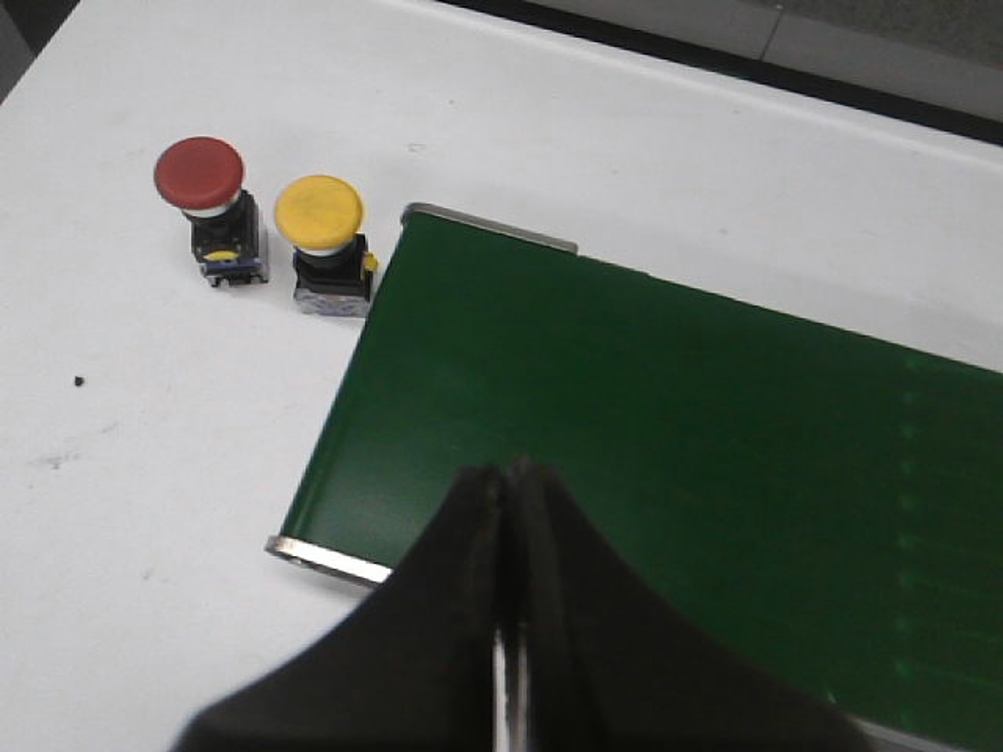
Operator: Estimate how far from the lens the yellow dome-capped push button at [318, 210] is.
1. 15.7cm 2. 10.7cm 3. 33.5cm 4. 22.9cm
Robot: 3
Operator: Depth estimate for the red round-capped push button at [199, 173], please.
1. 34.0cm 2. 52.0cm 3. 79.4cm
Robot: 1
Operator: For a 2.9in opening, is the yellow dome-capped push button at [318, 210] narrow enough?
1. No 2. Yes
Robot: 2
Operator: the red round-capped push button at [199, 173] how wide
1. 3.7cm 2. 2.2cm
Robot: 1
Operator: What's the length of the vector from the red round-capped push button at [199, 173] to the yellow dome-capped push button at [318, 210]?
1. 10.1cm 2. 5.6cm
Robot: 2
